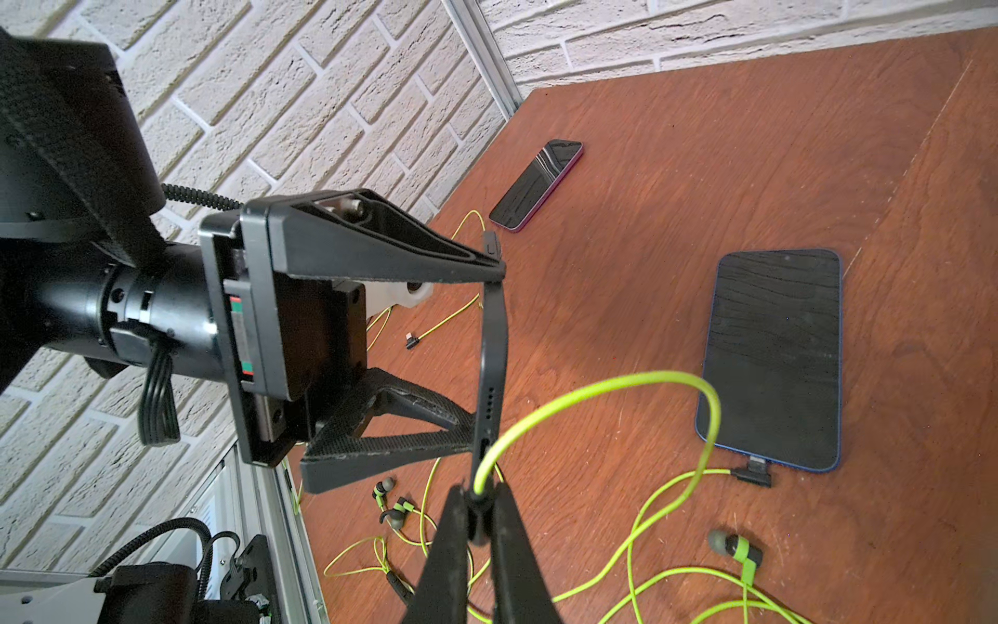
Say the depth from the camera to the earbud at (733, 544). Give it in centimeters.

19.5

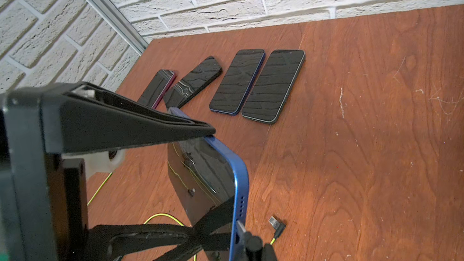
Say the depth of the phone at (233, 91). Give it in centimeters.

41.1

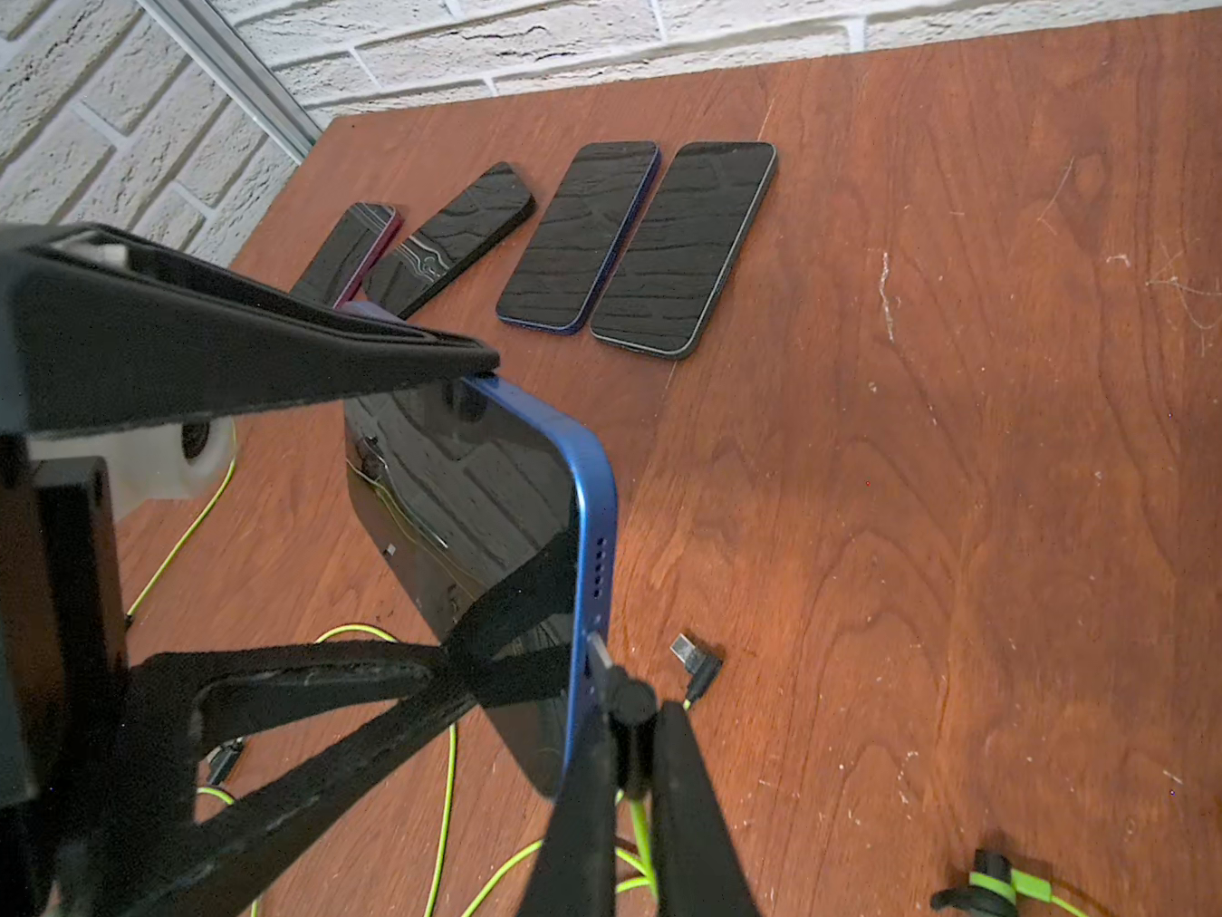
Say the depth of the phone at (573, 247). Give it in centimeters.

40.1

